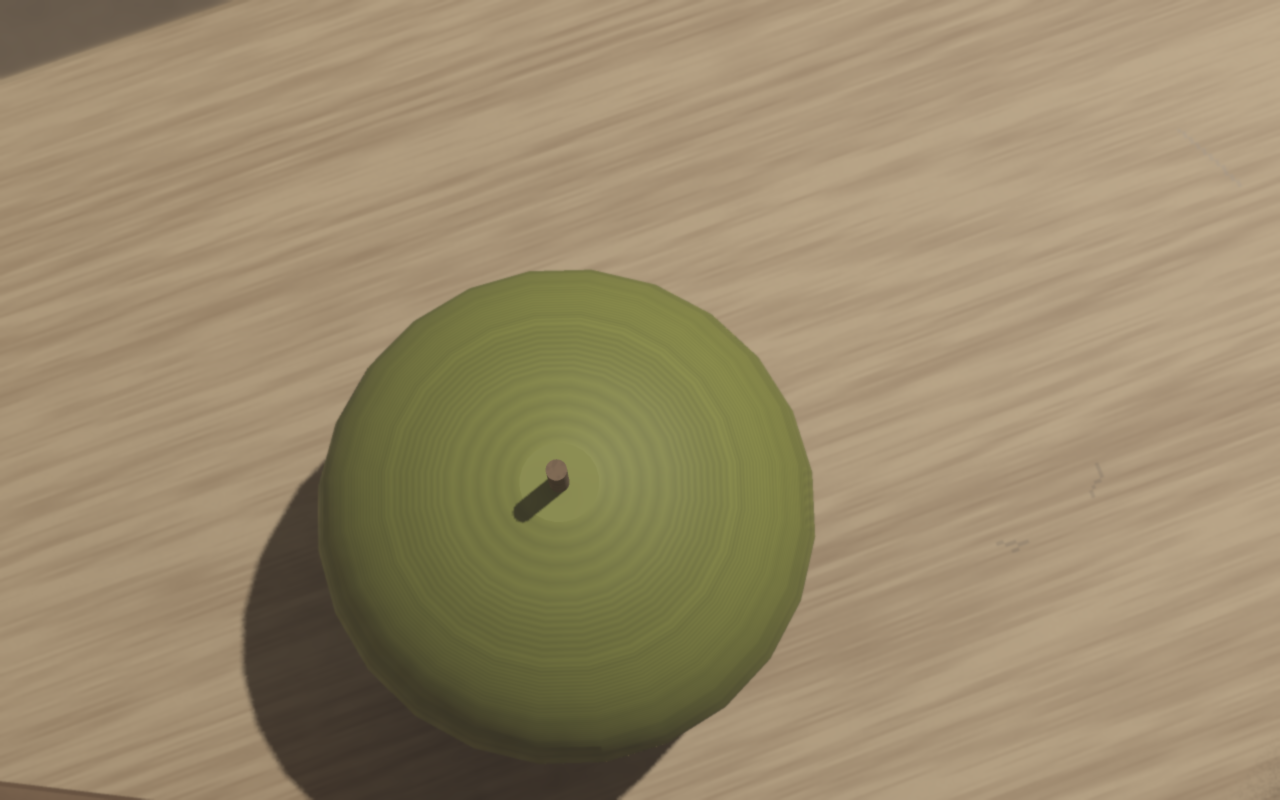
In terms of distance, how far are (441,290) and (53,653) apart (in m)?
0.081

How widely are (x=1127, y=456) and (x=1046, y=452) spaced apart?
13 mm

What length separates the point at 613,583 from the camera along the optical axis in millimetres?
235

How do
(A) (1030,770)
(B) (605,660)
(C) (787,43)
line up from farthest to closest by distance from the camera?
(C) (787,43)
(A) (1030,770)
(B) (605,660)

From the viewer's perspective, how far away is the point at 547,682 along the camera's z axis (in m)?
0.239

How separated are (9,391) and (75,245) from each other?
0.025 m

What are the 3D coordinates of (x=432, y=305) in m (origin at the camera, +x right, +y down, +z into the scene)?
(-0.032, -0.015, 0.303)

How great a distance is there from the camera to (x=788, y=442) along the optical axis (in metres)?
0.254

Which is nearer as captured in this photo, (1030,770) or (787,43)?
(1030,770)

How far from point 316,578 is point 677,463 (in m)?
0.081

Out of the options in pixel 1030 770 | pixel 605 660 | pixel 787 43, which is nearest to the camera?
pixel 605 660

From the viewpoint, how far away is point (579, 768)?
29.0 centimetres

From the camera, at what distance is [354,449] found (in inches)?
9.75

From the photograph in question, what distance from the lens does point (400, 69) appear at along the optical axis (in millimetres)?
310

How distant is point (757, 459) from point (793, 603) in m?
0.023

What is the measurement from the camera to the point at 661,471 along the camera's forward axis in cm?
23.7

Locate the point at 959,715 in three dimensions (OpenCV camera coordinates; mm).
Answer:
(48, 48, 292)

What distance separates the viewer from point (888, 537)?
29.7 centimetres

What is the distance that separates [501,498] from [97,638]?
0.297ft

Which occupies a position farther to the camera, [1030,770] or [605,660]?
[1030,770]

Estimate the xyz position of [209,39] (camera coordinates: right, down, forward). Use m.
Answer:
(-0.069, -0.058, 0.311)

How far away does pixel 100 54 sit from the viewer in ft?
1.019

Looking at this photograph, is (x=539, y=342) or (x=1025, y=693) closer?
(x=539, y=342)
